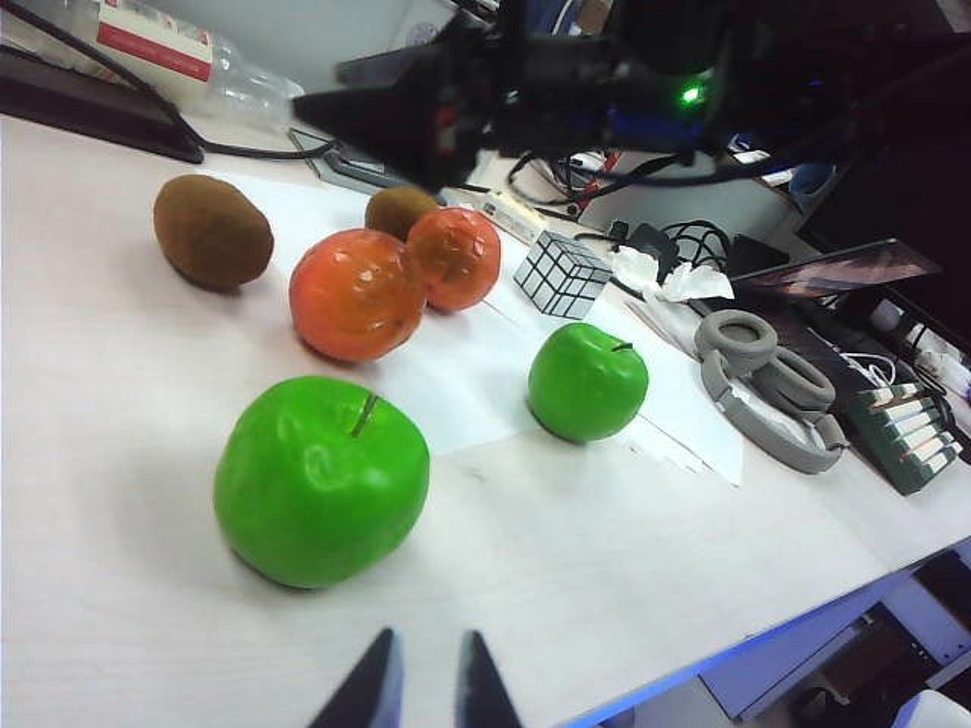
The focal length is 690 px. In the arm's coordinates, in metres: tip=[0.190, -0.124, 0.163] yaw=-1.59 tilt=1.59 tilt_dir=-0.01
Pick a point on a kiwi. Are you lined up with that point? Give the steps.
Kiwi: pixel (214, 235)
Spot straight below the gripper: below the picture
Error right in the picture ≈ -0.118 m
Error up in the picture ≈ 0.301 m
Picture right, in the arm's axes = (cos(yaw), sin(yaw)) = (cos(-1.59), sin(-1.59)) = (-0.019, -1.000)
Picture up, in the arm's axes = (-sin(yaw), cos(yaw)) = (1.000, -0.019)
Move = error right × picture right + error up × picture up = -0.118 × (-0.019, -1.000) + 0.301 × (1.000, -0.019) = (0.303, 0.112) m
Target = tip + move = (0.190, -0.124) + (0.303, 0.112) = (0.493, -0.012) m
Length of the move = √(0.303² + 0.112²) = 0.323 m
Lined up (within 0.02 m)? 0.323 ≥ 0.02, so no
